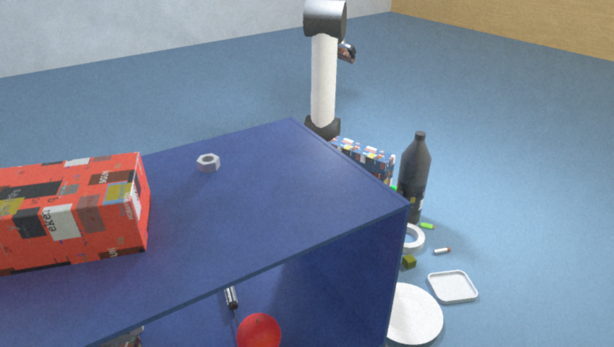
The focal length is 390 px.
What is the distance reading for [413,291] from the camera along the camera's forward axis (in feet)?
3.37

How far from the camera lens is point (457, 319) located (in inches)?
38.16

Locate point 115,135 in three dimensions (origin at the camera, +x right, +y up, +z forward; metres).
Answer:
(-0.866, 0.172, 1.780)

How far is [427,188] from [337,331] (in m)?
0.92

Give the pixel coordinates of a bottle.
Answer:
[414,175]

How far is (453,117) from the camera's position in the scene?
1936mm

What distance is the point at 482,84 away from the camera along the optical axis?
230.7 cm

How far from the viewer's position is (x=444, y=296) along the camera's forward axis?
1.02 meters

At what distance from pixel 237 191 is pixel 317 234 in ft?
0.40

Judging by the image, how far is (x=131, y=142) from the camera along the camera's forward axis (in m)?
1.73

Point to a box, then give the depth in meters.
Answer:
(345, 55), 1.684 meters

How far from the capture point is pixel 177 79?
239.2 cm

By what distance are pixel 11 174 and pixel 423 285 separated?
3.108 feet

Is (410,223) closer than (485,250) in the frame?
No

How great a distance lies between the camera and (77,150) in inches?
65.55

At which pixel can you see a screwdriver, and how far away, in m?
(232, 301), 0.656 m

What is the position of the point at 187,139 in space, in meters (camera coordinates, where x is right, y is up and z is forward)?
(-0.528, 0.149, 1.745)

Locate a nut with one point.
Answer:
(208, 163)

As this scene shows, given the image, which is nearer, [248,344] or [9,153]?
[248,344]

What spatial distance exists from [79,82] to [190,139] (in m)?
1.11

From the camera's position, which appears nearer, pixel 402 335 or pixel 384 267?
pixel 384 267
